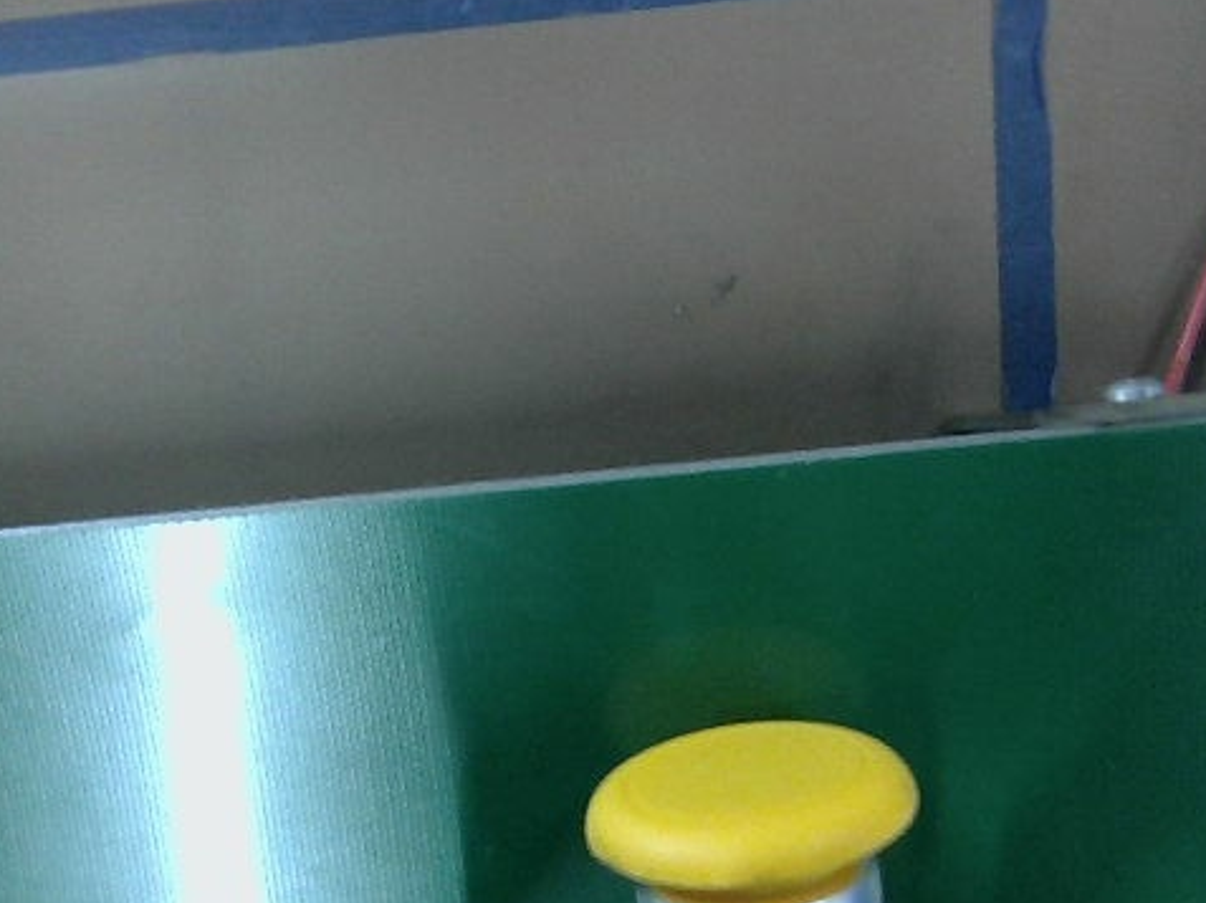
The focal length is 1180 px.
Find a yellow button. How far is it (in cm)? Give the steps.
Pixel: (749, 818)
Edges: (587, 817), (913, 817)
Span in the image = 913 - 587 = 326 px
Real span ≈ 4.0 cm
Distance from the camera = focal length · real span / span in the image = 1180 · 4.0 / 326 = 14.5 cm
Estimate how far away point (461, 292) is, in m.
0.23
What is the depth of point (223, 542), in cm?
16.3
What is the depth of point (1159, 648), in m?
0.16
